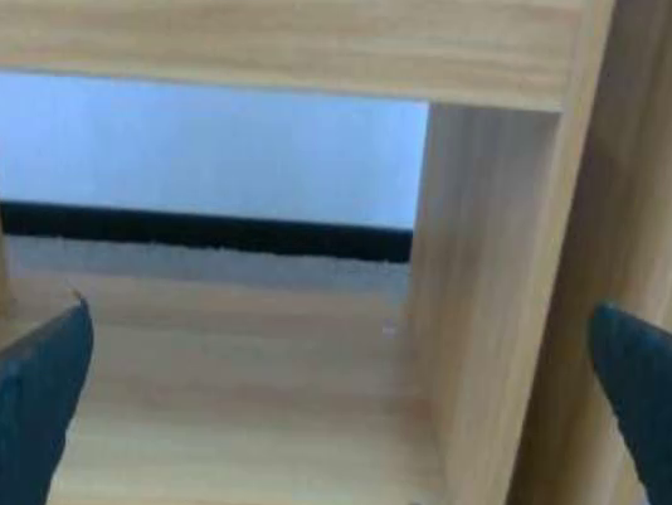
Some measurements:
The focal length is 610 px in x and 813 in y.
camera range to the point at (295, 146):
43 in
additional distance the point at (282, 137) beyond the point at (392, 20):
28 in
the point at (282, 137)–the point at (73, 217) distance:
16 in
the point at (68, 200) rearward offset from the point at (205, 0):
29 in
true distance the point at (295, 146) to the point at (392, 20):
29 in
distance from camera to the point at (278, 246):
45 in
